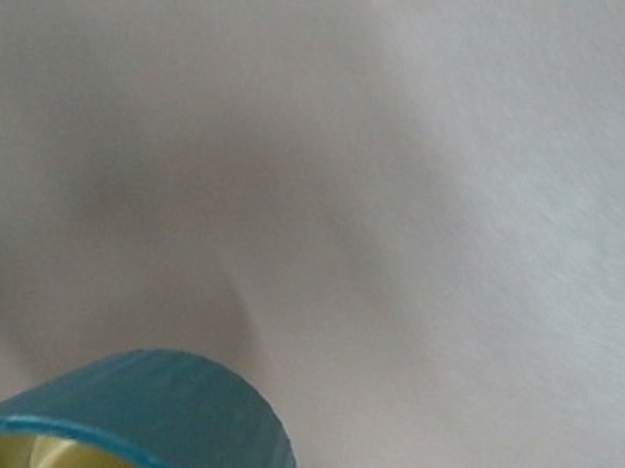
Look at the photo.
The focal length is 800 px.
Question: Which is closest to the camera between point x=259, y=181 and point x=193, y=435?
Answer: Between point x=259, y=181 and point x=193, y=435, the one more in the foreground is point x=193, y=435.

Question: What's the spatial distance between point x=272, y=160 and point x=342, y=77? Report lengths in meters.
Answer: The estimated distance from point x=342, y=77 to point x=272, y=160 is 0.036 m.

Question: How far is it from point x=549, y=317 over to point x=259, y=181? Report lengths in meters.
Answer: From point x=549, y=317 to point x=259, y=181 it is 0.107 m.

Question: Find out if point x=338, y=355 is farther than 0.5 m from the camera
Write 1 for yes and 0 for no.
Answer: 0

